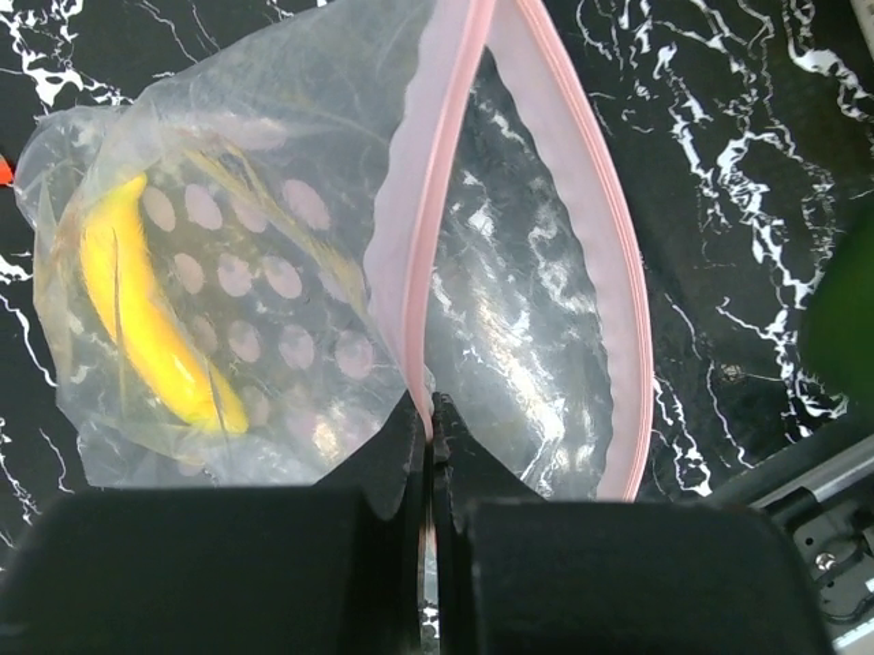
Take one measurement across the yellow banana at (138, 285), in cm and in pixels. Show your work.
Physical span ≈ 15.3 cm
Opposite edges: (102, 200), (199, 427)
Span in the image = √((199 − 102)² + (427 − 200)²) = 247 px
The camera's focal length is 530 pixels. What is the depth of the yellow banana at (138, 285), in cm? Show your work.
Depth = focal length × physical span ÷ span in the image = 530 × 15.3 ÷ 247 = 32.8 cm
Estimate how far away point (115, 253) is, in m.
0.320
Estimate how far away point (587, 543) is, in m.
0.033
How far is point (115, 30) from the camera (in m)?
0.320
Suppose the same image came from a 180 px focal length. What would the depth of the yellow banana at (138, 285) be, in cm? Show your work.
Depth = focal length × physical span ÷ span in the image = 180 × 15.3 ÷ 247 = 11.1 cm
